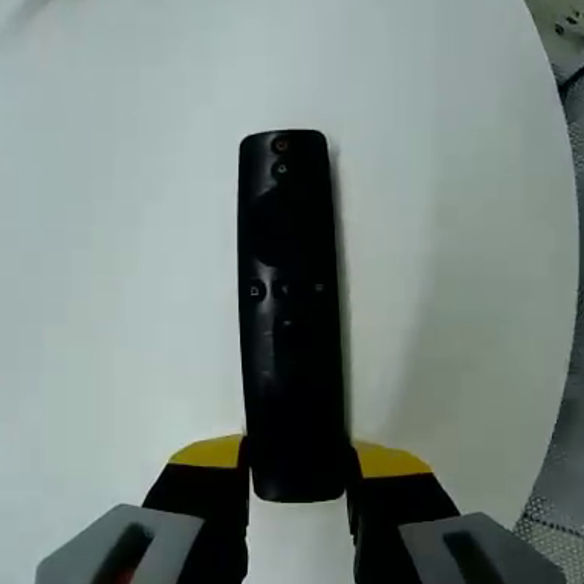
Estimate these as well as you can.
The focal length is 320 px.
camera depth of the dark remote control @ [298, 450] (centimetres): 10
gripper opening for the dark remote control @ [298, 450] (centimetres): 3
